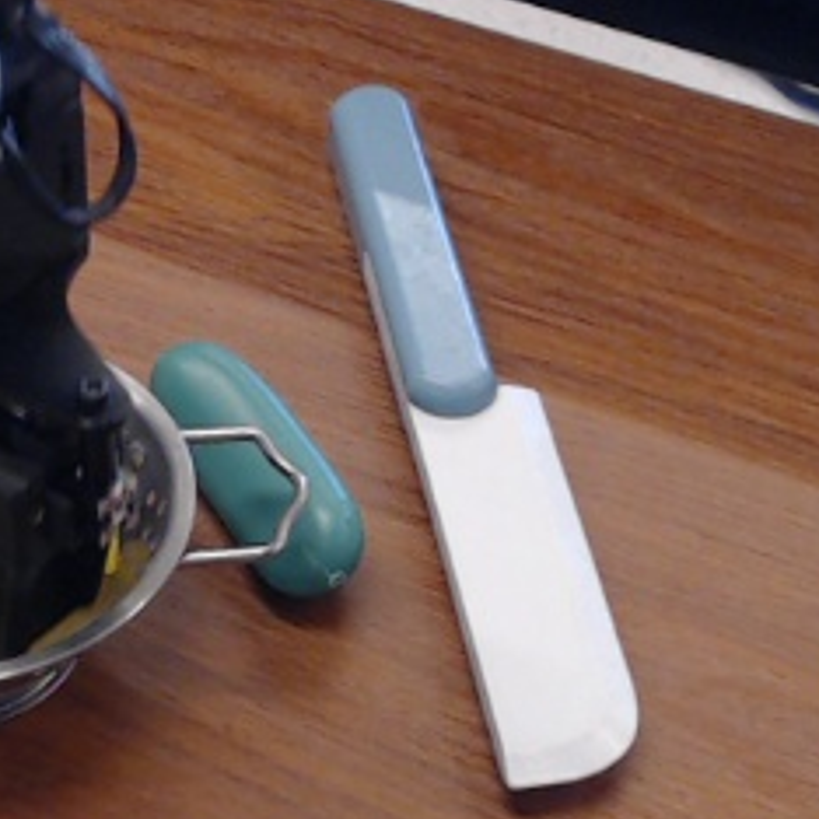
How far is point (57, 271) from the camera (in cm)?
38.8
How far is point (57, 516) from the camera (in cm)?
37.8
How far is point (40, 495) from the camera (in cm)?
37.1
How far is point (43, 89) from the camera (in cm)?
36.4
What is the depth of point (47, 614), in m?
0.407
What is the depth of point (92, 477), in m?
0.369
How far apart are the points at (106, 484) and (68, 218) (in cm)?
5.1
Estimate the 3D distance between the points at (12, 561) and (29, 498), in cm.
1.5
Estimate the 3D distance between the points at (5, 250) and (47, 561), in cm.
5.6
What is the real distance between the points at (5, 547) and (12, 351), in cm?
3.5
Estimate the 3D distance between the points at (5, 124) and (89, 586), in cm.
9.5
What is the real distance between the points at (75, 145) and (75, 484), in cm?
6.1
